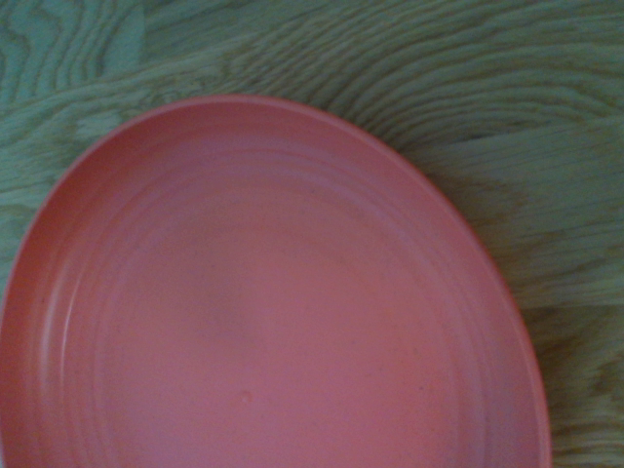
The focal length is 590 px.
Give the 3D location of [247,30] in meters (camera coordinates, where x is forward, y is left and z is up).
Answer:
(0.206, 0.023, 0.069)

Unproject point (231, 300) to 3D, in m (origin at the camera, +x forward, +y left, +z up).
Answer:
(0.203, 0.028, -0.025)

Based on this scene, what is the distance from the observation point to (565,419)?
0.540 ft

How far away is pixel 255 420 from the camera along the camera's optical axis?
0.198 meters

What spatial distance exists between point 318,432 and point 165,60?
0.467ft

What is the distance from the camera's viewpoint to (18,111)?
0.254m

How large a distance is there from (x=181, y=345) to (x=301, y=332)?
4.9 centimetres

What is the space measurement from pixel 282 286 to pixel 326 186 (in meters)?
0.037

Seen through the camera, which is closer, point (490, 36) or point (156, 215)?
point (490, 36)

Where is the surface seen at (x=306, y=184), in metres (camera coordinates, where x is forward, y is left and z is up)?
(0.186, 0.002, 0.014)

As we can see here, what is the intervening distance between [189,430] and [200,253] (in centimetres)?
6.2

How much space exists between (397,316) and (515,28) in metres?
0.090

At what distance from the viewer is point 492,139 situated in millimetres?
172

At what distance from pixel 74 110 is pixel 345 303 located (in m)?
0.139

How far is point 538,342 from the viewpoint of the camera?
0.548ft

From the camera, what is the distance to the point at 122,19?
230 mm

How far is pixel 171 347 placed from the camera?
8.45 inches

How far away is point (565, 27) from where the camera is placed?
0.541ft

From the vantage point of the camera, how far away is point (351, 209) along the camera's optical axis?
0.592ft

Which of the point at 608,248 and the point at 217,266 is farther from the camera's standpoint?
the point at 217,266
